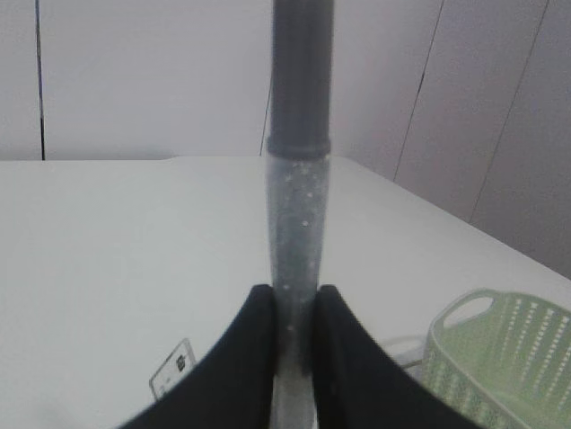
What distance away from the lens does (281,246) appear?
0.104 metres

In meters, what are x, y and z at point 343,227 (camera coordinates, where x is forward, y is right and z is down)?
(0.661, 0.087, 0.020)

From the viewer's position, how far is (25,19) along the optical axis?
0.639 metres

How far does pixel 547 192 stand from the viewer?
42.20 inches

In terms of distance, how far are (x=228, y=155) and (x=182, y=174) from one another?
14.1 cm

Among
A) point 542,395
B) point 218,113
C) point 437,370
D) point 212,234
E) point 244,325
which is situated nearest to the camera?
point 244,325

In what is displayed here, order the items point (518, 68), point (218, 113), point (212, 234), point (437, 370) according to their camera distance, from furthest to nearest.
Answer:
point (518, 68) → point (218, 113) → point (212, 234) → point (437, 370)

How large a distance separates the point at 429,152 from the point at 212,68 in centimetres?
57.7

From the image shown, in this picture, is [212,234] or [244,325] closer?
[244,325]

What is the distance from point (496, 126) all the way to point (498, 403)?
3.358 feet

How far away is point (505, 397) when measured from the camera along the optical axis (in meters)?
0.388

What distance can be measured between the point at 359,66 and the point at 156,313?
0.677 metres

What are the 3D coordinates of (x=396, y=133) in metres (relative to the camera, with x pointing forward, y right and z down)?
(1.015, 0.256, -0.187)

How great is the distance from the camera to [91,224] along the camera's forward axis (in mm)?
557

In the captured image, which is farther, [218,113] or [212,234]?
[218,113]

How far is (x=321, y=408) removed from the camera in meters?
0.102

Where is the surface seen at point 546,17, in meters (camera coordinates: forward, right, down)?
(1.018, 0.606, -0.457)

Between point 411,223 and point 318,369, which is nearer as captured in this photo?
point 318,369

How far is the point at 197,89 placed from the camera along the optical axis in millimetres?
788

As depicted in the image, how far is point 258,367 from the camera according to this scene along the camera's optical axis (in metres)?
0.081

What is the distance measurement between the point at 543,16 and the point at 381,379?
1.218m

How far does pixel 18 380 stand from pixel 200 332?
143 millimetres

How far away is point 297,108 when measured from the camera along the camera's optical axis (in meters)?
0.089
